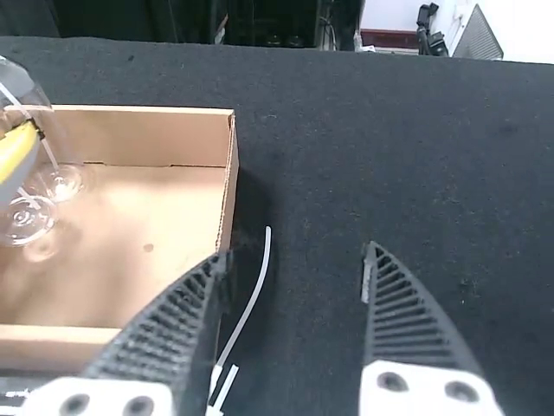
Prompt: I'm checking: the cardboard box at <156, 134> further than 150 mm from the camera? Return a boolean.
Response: True

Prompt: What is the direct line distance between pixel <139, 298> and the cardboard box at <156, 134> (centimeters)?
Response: It's about 14.0 cm.

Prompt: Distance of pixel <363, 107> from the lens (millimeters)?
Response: Roughly 407 mm.

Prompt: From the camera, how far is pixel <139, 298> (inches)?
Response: I'd estimate 10.3 in.

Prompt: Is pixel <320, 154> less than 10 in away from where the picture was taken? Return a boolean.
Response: False

